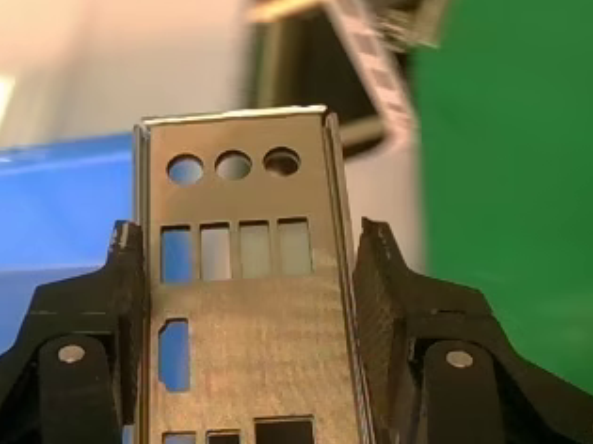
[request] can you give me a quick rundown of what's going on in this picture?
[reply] a gripper with two dark fingers has a flat metal part with cutouts between them. behind it everything is out of focus, with big patches of plain colour and some blurry objects near the top.
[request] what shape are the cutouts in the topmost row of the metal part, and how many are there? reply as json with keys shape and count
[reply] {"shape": "round", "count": 3}
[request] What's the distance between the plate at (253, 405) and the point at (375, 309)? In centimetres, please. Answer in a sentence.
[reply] Measured point to point, the plate at (253, 405) and the point at (375, 309) are 2.8 centimetres apart.
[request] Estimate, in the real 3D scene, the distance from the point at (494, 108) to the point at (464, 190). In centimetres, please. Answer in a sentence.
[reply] The actual distance between the point at (494, 108) and the point at (464, 190) is close to 8.7 centimetres.
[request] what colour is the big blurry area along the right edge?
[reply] green
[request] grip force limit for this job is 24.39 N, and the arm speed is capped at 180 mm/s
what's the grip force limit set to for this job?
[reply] 24.39 N
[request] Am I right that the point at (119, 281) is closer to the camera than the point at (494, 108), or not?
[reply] yes
